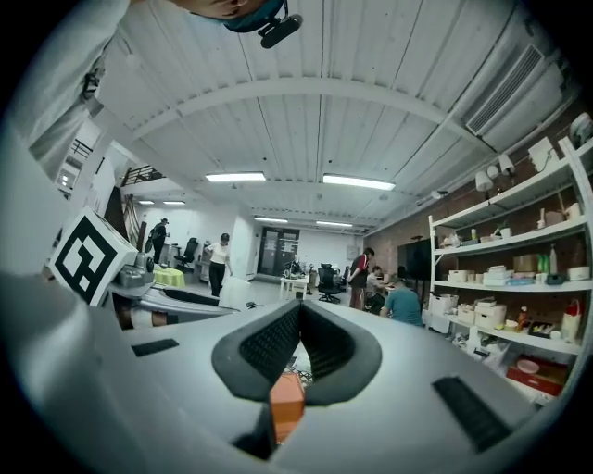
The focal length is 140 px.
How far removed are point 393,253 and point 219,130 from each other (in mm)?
4735

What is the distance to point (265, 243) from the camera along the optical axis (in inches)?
217.12

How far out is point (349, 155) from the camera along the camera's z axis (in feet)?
6.619

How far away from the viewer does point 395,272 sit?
321.8 cm

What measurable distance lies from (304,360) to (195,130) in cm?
300.7

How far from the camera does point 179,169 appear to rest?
2669 millimetres

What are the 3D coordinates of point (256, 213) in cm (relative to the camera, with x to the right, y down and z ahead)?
(-167.5, -73.8, 510.1)

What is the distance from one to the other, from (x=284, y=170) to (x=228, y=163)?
1174mm

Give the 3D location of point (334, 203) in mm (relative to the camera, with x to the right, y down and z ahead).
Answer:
(938, -841, 3843)

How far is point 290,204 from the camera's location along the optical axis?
4300mm

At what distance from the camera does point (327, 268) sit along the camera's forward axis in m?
3.970

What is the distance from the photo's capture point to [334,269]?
13.295ft

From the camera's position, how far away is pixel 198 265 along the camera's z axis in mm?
3930

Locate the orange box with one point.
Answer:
(288,401)

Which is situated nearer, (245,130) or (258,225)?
(245,130)

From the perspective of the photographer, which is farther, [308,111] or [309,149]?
[309,149]

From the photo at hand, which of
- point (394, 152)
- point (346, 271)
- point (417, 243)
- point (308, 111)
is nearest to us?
point (308, 111)

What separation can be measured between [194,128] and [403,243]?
4916mm
